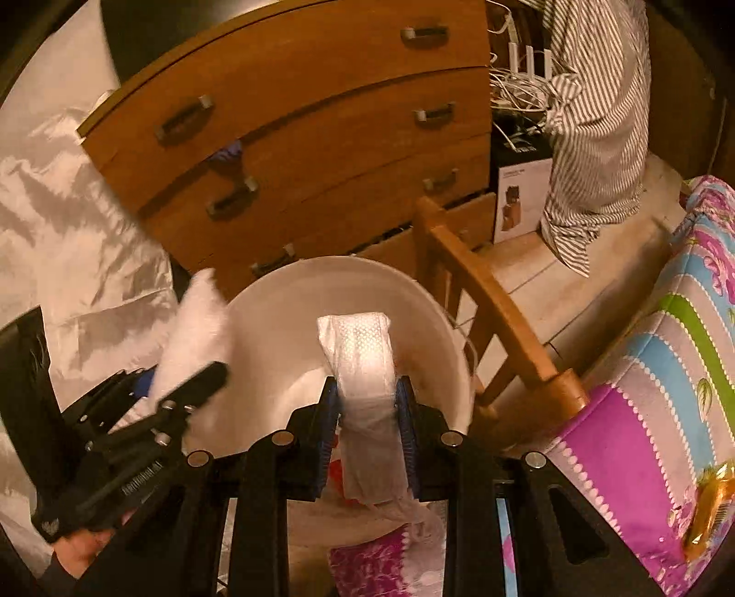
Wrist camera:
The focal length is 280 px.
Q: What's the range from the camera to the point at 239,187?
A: Approximately 16.6 inches.
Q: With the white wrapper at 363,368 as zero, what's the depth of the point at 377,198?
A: Around 18.1 inches, I think.
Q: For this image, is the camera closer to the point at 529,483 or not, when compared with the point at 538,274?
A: yes
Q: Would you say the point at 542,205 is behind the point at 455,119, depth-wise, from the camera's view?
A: yes
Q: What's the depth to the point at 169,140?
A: It's roughly 11.3 inches from the lens.
